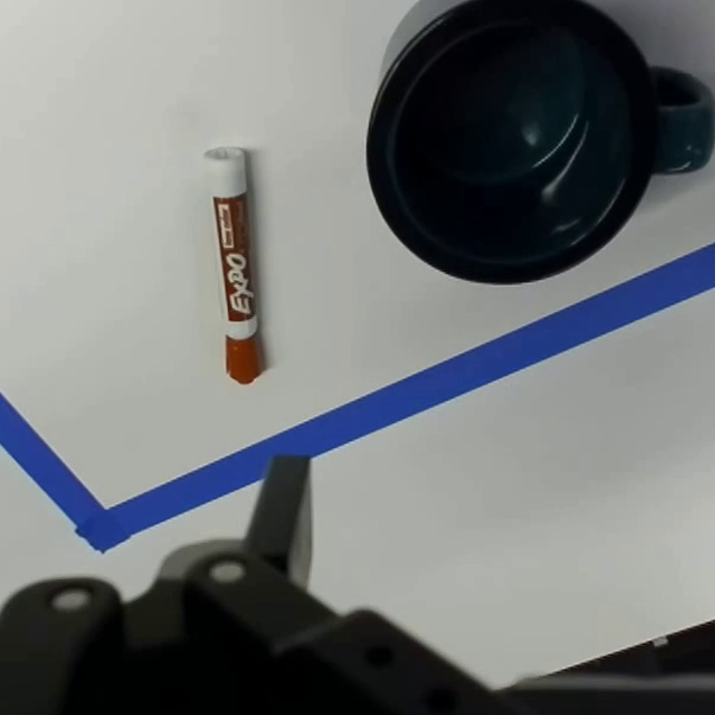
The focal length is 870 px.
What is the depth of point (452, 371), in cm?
46.5
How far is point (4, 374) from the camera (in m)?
0.466
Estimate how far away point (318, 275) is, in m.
0.433
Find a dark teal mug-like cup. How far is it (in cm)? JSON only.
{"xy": [512, 136], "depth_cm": 37.8}
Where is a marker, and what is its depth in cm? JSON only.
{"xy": [236, 267], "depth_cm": 41.3}
